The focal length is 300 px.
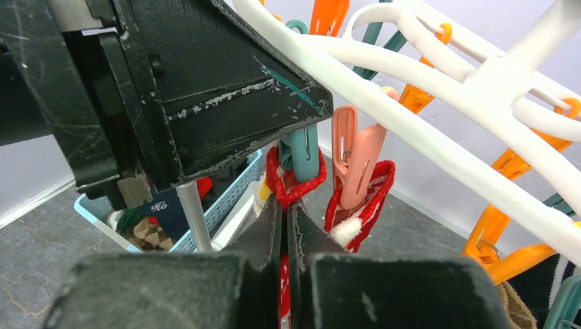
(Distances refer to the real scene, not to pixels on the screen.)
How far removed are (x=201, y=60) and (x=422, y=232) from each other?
617 mm

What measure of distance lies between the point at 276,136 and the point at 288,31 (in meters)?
0.045

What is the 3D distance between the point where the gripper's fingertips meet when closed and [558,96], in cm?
16.5

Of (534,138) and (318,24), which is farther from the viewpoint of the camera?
(318,24)

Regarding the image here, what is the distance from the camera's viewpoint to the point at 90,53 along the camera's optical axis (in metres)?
0.074

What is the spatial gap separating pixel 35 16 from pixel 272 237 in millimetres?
76

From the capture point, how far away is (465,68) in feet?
0.521

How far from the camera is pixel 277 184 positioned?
0.471 ft

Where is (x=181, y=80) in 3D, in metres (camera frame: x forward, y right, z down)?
(0.097, -0.035, -0.028)

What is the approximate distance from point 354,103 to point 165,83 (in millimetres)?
74

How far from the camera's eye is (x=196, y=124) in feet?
0.345

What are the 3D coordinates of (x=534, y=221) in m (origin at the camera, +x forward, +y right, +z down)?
(0.108, 0.091, 0.020)

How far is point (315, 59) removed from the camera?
0.126m

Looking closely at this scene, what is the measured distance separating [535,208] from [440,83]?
2.43 inches

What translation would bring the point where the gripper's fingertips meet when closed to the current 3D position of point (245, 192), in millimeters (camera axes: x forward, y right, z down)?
(470, -89, 39)

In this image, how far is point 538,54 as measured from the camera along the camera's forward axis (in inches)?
5.19

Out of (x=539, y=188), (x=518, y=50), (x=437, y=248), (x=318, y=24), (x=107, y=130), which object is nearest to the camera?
(x=107, y=130)

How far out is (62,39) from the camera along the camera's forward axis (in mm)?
64

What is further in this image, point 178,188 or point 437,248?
point 437,248

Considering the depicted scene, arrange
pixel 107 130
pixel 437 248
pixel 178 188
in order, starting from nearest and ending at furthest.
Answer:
pixel 107 130 → pixel 178 188 → pixel 437 248

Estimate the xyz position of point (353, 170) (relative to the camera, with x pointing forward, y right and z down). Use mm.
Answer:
(153, 34, 2)

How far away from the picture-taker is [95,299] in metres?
0.031

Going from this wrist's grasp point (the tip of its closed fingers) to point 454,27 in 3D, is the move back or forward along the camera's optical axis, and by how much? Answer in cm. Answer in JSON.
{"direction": "forward", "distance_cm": 3.9}

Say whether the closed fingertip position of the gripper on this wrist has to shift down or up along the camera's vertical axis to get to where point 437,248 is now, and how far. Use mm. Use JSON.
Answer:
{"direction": "down", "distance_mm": 148}

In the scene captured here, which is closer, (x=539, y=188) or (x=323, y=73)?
(x=323, y=73)

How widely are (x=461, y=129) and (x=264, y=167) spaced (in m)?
0.408

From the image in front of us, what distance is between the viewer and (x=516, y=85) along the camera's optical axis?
0.451 feet
